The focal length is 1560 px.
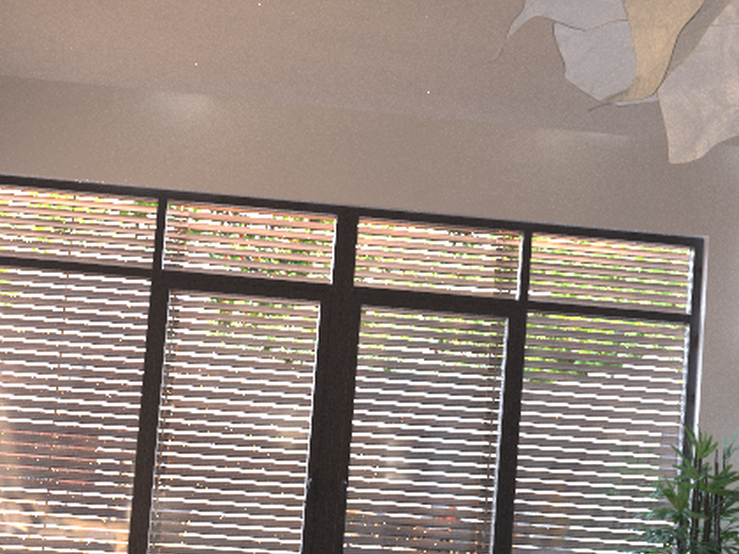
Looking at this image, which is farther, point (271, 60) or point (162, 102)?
point (162, 102)

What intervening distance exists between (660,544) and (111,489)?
3438 millimetres

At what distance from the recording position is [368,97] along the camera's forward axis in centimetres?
902

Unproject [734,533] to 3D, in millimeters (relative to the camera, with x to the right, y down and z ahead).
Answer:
(2119, 1490, 8929)

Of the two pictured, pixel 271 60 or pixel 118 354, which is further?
pixel 118 354

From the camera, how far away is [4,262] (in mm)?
9527

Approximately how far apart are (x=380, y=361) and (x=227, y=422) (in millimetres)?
1021

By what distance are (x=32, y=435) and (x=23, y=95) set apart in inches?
81.0

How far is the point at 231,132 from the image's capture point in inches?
379

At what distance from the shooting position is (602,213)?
9766mm

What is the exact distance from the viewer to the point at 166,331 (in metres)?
9.55

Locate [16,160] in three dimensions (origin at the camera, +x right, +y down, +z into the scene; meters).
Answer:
(-2.12, -0.70, 9.49)

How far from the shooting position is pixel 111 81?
914cm

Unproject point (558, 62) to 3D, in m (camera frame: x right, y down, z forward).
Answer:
(0.96, -1.09, 7.94)

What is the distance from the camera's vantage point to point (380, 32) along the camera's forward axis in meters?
7.66

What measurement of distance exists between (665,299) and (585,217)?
0.77 meters

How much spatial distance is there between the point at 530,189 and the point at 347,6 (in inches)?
110

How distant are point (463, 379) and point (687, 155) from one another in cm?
821

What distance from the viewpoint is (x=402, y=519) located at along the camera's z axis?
31.5ft

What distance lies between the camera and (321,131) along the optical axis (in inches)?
381
